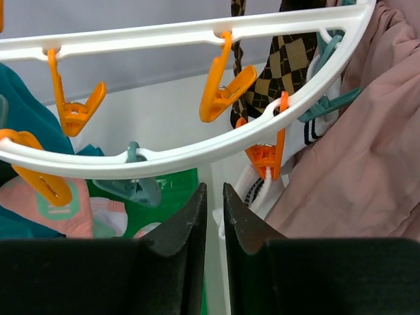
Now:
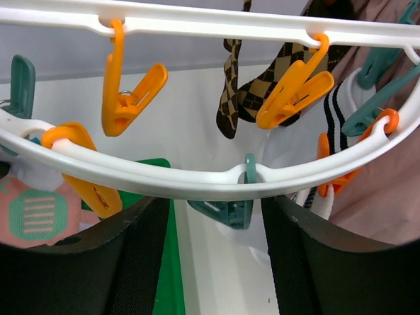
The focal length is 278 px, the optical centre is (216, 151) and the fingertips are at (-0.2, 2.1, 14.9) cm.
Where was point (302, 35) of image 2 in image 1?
[210, 35]
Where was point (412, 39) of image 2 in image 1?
[327, 21]
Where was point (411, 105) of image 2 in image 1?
[310, 84]
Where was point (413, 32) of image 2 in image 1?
[329, 14]
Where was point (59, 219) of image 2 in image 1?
[74, 203]
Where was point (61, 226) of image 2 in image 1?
[76, 208]
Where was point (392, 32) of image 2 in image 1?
[304, 18]
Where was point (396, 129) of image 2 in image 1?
[286, 107]
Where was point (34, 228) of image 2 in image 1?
[55, 210]
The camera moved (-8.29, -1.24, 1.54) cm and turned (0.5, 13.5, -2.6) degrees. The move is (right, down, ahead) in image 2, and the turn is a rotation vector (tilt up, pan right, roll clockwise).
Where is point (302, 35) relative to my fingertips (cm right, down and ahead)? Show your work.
Match in image 1: (210, 35)
Lens distortion: small
Corrected for the turn = (210, 35) rotated by (-0.5, -13.5, 2.6) degrees = (149, 33)
Disparity in x = 149 - 302 = -153 px
Pixels from centre = 149 - 216 = -67 px
Depth = (focal length × move right - pixels from centre × move ahead) / disparity = (278 × (-8.29) - (-67) × 1.54) / (-153) = (-2304.62 - (-103.18)) / (-153) = -2201.44 / (-153) = 14.4 cm
Right of the camera = (x - centre x) × depth / focal length = (302 - 216) × 14.4 / 278 = 4.5 cm
Down from the camera = (y - centre y) × depth / focal length = (35 - 151) × 14.4 / 278 = -6.0 cm
From the fingertips = (right, down, depth) - fingertips = (4.5, -6.0, 14.4) - (-0.2, 2.1, 14.9) = (4.7, -8.1, -0.5) cm
Would the fingertips close on that exact spot? no
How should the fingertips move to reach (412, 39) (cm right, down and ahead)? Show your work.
Match in image 1: (327, 21)
Lens distortion: small
Corrected for the turn = (327, 21) rotated by (-0.5, -13.5, 2.6) degrees = (261, 35)
Disparity in x = 261 - 412 = -151 px
Pixels from centre = 261 - 216 = 45 px
Depth = (focal length × move right - pixels from centre × move ahead) / disparity = (278 × (-8.29) - 45 × 1.54) / (-151) = (-2304.62 - 69.3) / (-151) = -2373.92 / (-151) = 15.7 cm
Right of the camera ≈ 11.2 cm
Down from the camera ≈ -6.4 cm
From the fingertips = (right, down, depth) - fingertips = (11.2, -6.4, 15.7) - (-0.2, 2.1, 14.9) = (11.4, -8.5, 0.8) cm
Would the fingertips close on that exact spot? no
